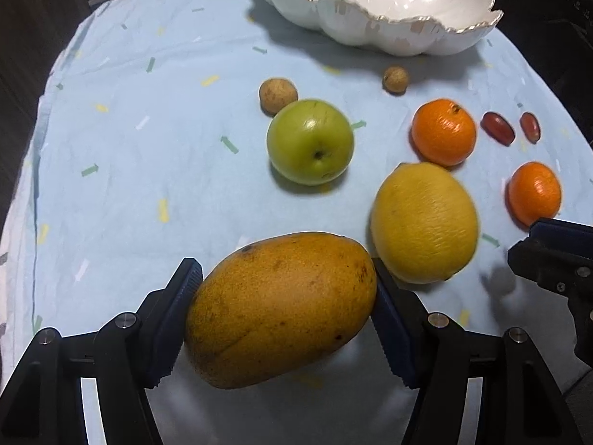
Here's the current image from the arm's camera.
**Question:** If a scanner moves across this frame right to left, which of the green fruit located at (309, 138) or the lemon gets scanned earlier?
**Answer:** the lemon

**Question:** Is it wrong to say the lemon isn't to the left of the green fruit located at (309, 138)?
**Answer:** no

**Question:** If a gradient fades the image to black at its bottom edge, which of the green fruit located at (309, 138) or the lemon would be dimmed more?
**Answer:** the lemon

